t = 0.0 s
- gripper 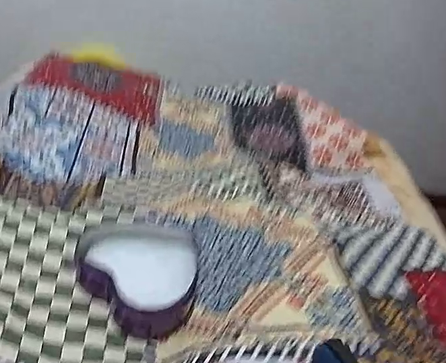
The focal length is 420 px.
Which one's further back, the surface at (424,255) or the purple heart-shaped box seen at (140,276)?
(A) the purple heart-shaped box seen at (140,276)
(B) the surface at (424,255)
(B)
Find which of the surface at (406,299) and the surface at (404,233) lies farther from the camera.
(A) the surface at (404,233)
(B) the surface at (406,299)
(A)
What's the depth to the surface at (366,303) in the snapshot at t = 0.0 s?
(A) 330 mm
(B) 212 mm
(A)
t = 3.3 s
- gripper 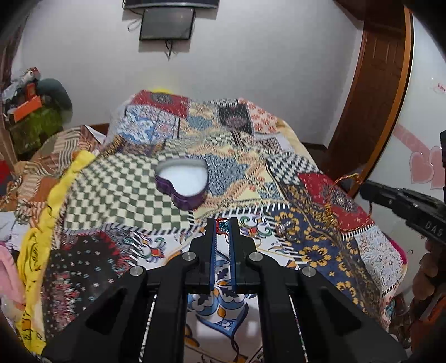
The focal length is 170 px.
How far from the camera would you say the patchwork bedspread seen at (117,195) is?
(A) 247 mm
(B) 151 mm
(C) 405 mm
(A)
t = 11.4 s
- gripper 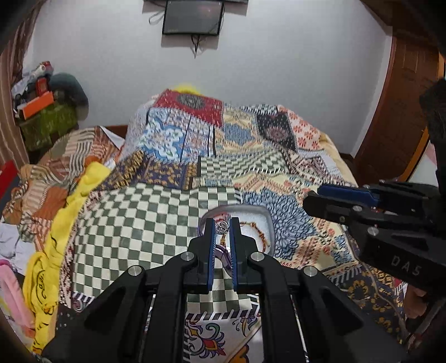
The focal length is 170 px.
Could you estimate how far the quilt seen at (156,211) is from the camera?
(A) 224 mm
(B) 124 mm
(A)
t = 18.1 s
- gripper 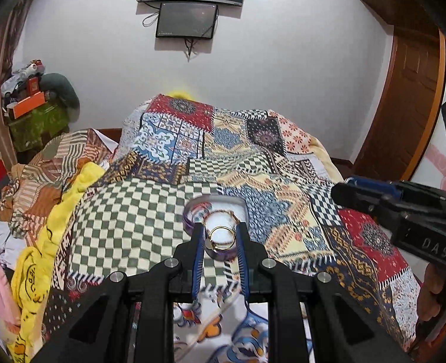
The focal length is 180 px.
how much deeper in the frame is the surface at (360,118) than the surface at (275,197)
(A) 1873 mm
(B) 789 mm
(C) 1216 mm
(C)
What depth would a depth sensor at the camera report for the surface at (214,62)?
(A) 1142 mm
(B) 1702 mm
(A)
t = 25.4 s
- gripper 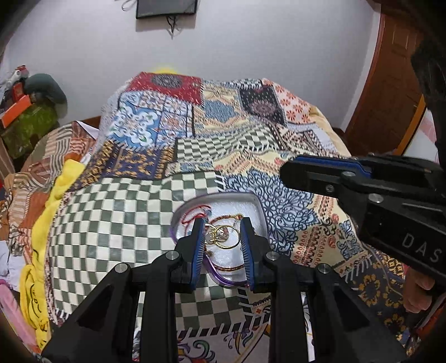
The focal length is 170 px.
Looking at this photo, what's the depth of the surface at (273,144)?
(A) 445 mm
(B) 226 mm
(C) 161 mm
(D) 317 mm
(D)
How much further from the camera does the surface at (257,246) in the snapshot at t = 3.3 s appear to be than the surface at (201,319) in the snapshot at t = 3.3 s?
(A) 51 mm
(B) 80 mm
(B)
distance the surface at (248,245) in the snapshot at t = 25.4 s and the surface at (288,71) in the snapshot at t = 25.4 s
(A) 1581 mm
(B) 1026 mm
(A)
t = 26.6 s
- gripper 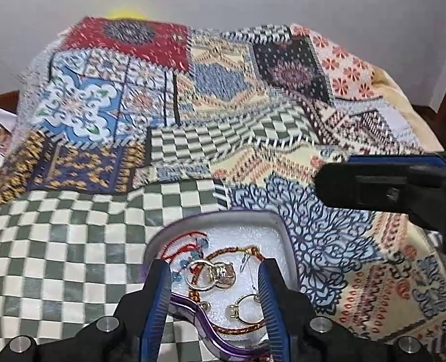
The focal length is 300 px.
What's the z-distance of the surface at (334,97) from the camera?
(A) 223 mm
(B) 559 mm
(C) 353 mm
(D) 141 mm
(B)
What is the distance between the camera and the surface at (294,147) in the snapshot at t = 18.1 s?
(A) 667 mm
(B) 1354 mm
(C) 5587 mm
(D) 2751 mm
(A)
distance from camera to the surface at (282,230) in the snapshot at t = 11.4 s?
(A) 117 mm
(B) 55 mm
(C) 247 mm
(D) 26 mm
(C)
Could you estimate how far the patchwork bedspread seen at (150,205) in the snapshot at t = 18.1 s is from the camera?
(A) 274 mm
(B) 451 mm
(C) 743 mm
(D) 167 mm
(A)
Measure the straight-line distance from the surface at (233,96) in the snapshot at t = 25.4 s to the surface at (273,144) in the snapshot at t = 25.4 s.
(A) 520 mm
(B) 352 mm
(B)
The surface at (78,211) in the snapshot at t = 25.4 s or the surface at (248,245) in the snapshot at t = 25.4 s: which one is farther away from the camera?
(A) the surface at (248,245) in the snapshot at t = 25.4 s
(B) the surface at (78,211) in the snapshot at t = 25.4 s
(B)
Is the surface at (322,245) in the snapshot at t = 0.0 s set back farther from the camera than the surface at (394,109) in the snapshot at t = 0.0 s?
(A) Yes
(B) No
(B)
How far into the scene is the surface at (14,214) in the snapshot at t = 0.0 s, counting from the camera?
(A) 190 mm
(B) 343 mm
(B)
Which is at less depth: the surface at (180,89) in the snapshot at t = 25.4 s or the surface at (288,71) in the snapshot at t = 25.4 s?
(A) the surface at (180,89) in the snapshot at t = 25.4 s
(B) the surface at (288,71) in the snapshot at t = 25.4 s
(A)
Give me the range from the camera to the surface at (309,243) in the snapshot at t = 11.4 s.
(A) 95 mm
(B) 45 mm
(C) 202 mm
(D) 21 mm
(C)
